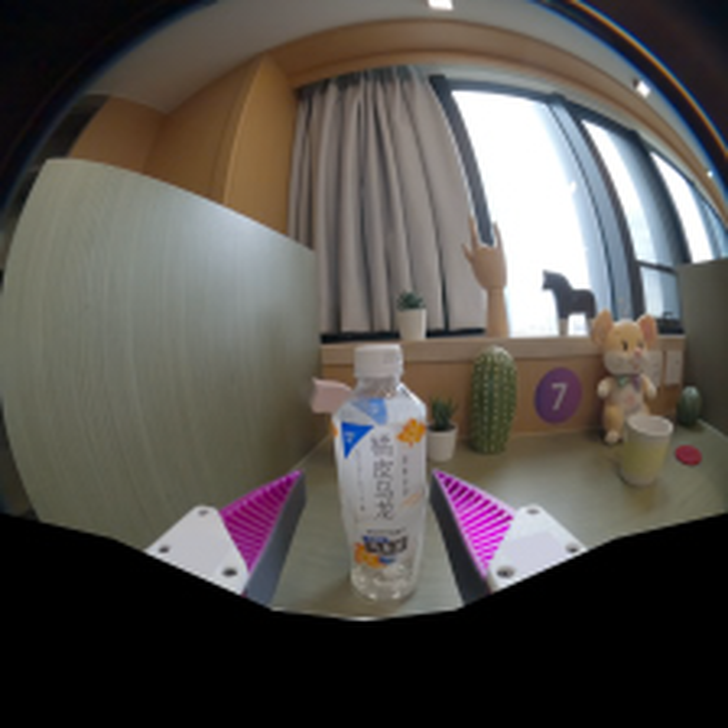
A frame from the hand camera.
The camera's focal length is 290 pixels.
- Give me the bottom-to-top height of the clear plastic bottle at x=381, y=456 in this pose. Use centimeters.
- approximately 21.2 cm
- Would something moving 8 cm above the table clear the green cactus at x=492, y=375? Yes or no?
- no
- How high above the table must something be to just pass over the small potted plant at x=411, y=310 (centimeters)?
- approximately 29.0 cm
